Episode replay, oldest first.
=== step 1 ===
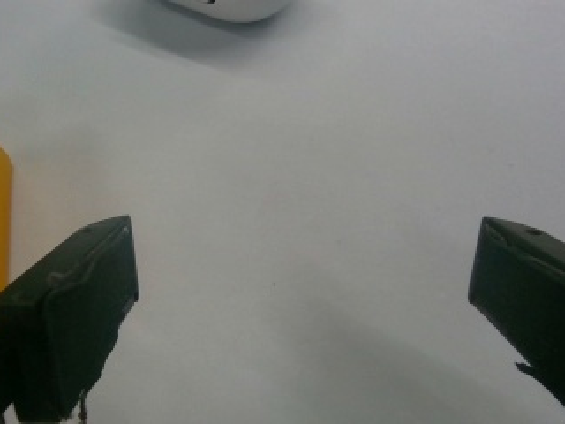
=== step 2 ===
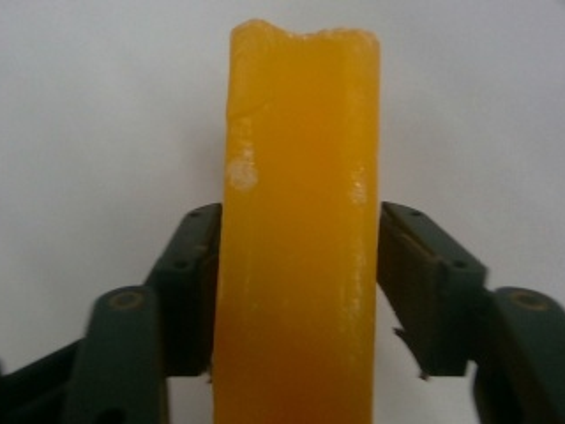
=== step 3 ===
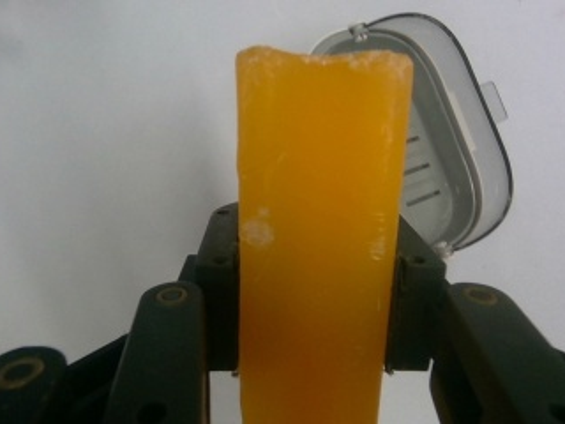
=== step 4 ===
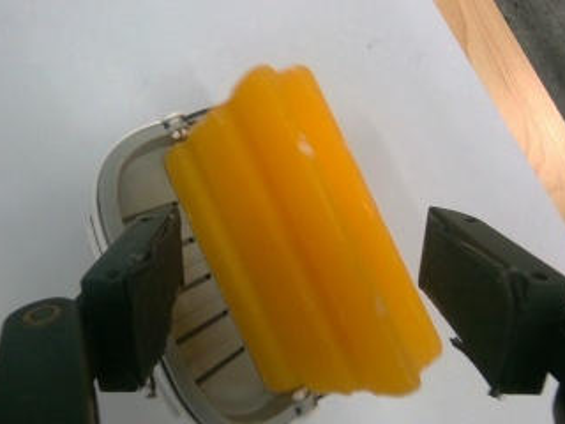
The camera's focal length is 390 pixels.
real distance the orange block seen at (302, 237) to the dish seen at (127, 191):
0.076 m
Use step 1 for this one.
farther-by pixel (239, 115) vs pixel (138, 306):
0.054 m
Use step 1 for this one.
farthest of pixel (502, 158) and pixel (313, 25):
Pixel (313, 25)
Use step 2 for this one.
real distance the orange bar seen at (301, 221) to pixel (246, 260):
0.013 m
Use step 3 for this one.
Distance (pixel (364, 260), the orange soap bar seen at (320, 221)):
0.011 m
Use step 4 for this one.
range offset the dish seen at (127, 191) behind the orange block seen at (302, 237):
0.029 m
